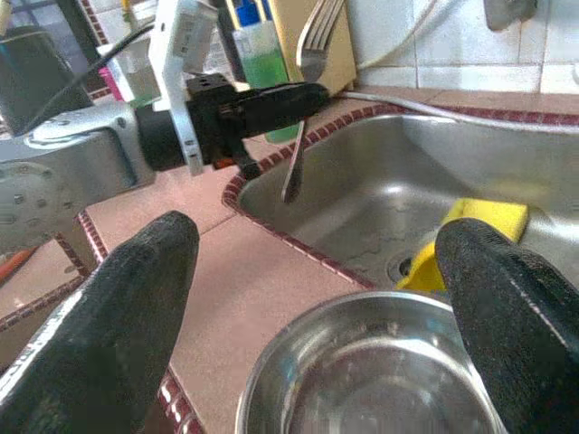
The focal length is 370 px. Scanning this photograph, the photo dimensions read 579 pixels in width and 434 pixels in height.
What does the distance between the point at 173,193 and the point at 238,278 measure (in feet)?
0.82

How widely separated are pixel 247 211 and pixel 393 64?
1.252 feet

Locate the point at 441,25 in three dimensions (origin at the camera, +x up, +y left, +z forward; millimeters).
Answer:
(279, -228, 541)

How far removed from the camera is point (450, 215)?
0.53 metres

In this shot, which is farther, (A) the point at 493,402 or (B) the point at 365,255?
(B) the point at 365,255

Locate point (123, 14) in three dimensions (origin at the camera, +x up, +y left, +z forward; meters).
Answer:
(0.530, 0.442, 0.968)

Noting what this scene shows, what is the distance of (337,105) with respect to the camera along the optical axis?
2.131ft

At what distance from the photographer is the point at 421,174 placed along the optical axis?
590 mm

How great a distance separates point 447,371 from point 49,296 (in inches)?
24.59

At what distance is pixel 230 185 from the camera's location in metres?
0.49

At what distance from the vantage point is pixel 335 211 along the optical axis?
0.62 meters

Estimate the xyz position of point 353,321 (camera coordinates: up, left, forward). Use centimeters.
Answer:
(-7.0, -4.1, 23.2)

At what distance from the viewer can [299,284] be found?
0.30 m

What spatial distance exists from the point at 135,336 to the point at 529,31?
0.57 metres

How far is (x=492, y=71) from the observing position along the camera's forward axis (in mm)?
516

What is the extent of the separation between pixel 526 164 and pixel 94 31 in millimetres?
1086

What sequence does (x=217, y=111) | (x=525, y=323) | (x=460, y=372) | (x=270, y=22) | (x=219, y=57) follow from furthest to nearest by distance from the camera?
1. (x=219, y=57)
2. (x=270, y=22)
3. (x=217, y=111)
4. (x=460, y=372)
5. (x=525, y=323)

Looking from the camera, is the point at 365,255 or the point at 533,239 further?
the point at 365,255

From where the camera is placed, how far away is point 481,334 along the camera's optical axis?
7.8 centimetres

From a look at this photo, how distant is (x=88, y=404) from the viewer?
54mm

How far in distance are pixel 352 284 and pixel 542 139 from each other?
316 mm

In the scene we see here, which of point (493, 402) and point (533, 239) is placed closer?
point (493, 402)

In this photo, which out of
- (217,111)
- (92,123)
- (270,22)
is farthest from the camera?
(270,22)
